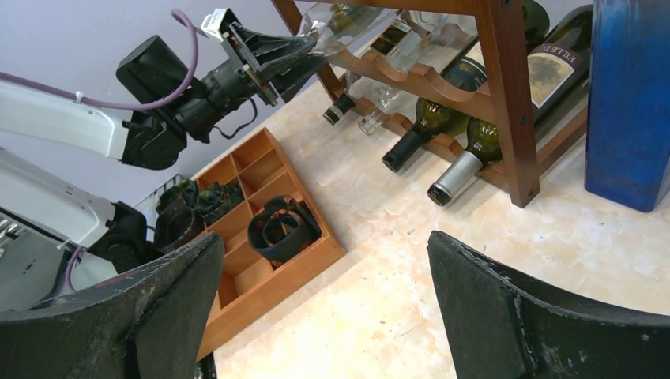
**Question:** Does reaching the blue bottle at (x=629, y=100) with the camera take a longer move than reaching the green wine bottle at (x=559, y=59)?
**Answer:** no

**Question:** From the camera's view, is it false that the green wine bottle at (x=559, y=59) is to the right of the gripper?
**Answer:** no

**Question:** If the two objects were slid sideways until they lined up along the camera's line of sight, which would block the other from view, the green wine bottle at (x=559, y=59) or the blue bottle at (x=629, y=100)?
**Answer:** the blue bottle

